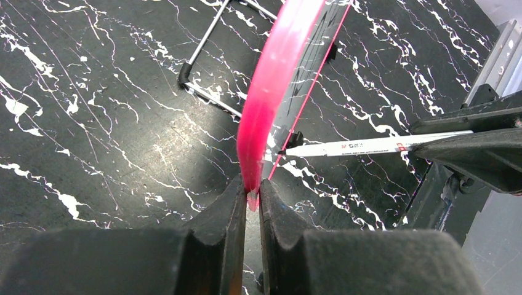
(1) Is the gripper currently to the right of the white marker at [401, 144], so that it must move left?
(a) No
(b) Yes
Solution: (a)
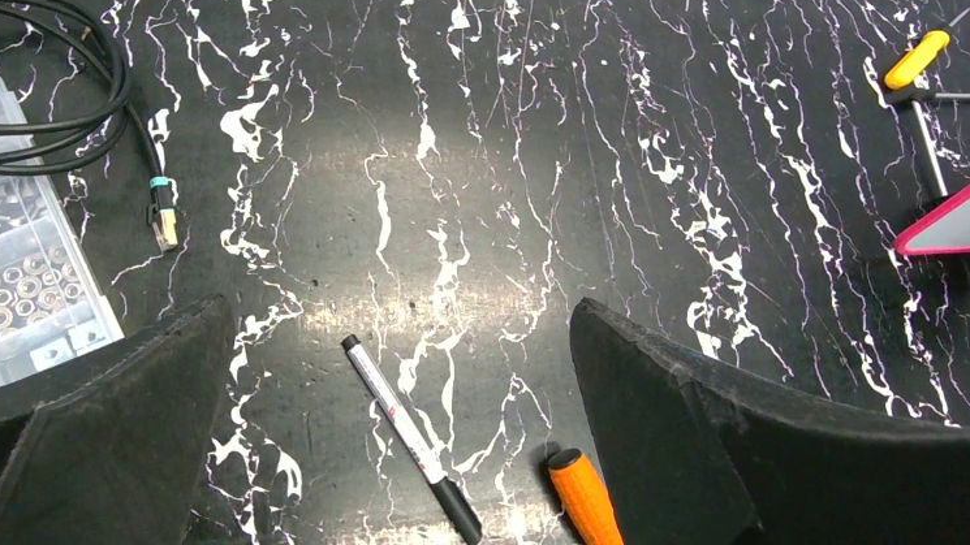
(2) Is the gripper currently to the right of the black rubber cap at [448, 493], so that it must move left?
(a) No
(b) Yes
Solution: (a)
